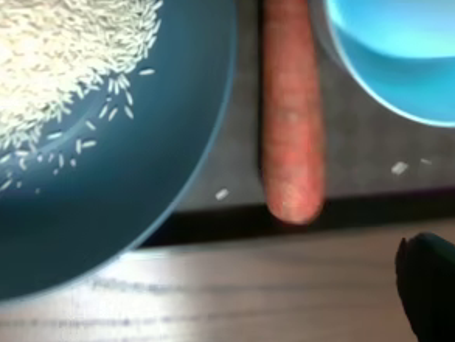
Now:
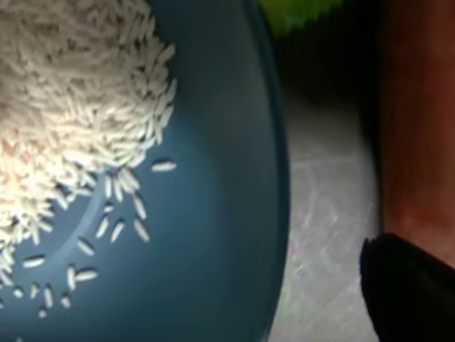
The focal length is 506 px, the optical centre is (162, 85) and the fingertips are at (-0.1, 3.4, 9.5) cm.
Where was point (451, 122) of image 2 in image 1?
[295, 44]
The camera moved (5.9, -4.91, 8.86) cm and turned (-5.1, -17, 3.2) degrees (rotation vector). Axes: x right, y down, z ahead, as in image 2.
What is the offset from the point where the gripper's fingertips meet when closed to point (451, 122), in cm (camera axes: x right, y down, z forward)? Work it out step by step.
In image 1: (295, 44)
Lens distortion: small
Without the rotation = (295, 44) rotated by (5.1, 17, -3.2) degrees = (474, -24)
Disparity in y = -24 - 122 = -146 px
Pixels from centre = -24 - 85 = -109 px
Depth = (focal length × move down - pixels from centre × move ahead) / disparity = (506 × (-4.91) - (-109) × 8.86) / (-146) = (-2484.46 - (-965.74)) / (-146) = -1518.72 / (-146) = 10.4 cm
Right of the camera = (x - centre x) × depth / focal length = (451 - 162) × 10.4 / 506 = 5.9 cm
Down from the camera = (y - centre y) × depth / focal length = (122 - 85) × 10.4 / 506 = 0.8 cm
From the fingertips = (right, down, depth) - fingertips = (5.9, 0.8, 10.4) - (-0.1, 3.4, 9.5) = (6.0, -2.6, 0.9) cm
Would the fingertips close on that exact spot? no
